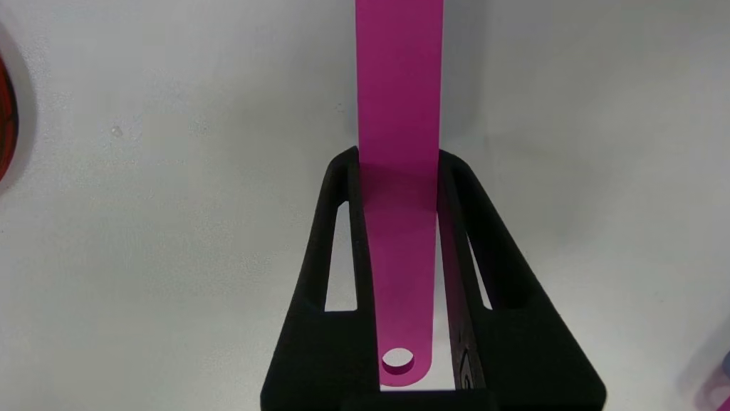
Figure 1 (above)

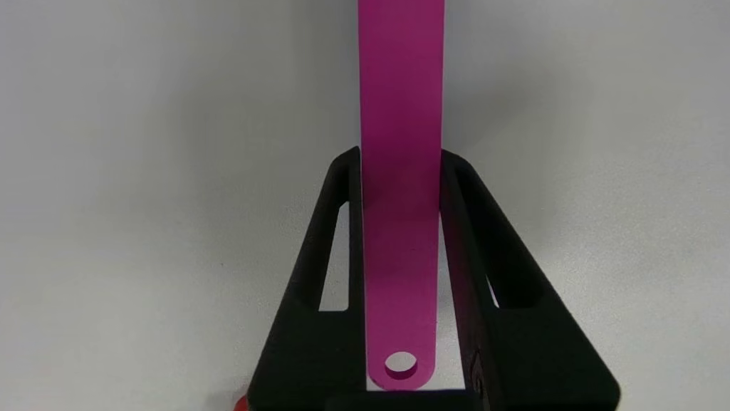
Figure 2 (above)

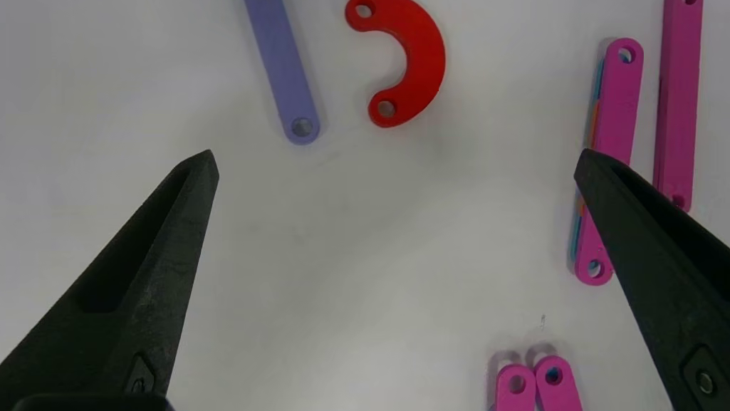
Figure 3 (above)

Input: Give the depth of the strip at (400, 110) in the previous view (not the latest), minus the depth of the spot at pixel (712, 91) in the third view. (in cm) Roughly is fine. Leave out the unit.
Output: -15
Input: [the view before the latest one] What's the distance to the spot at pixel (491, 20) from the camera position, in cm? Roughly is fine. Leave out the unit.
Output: 12
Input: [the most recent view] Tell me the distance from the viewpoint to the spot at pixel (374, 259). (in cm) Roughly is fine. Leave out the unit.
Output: 23
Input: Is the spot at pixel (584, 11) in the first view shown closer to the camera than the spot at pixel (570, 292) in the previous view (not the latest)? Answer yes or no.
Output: yes
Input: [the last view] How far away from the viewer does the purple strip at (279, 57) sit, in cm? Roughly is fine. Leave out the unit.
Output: 22
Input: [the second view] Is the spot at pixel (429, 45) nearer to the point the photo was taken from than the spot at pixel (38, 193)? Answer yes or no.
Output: yes
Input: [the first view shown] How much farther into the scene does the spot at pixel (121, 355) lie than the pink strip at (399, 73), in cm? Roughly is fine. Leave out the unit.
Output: 5
